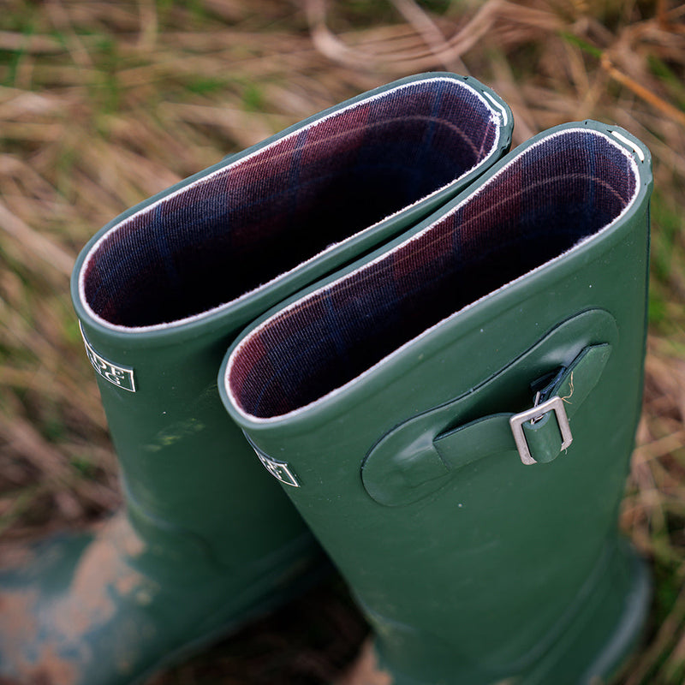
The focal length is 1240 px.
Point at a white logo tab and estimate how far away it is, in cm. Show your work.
Pixel: (110, 369)
Opposite edges: (80, 333), (134, 390)
Apparent span = sqrt((134 - 80)^2 + (390 - 333)^2) = 79 px
Real span ≈ 2.9 cm
Distance = focal length * real span / apparent span = 1240 * 2.9 / 79 = 45.5 cm
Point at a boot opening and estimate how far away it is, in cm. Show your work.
Pixel: (286, 204)
Opposite edges: (84, 303), (488, 104)
Apparent span = sqrt((488 - 84)^2 + (303 - 104)^2) = 450 px
Real span ≈ 18.0 cm
Distance = focal length * real span / apparent span = 1240 * 18.0 / 450 = 49.6 cm
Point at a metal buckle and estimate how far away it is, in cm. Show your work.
Pixel: (536, 417)
Opposite edges: (516, 443), (563, 406)
Apparent span = sqrt((563 - 516)^2 + (443 - 406)^2) = 60 px
Real span ≈ 2.1 cm
Distance = focal length * real span / apparent span = 1240 * 2.1 / 60 = 43.4 cm
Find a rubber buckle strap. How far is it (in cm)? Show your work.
Pixel: (491, 430)
Opposite edges: (368, 493), (616, 337)
Apparent span = sqrt((616 - 368)^2 + (493 - 337)^2) = 293 px
Real span ≈ 10.4 cm
Distance = focal length * real span / apparent span = 1240 * 10.4 / 293 = 44.0 cm
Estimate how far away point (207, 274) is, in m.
0.501
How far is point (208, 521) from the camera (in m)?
0.569
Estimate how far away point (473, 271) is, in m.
0.483
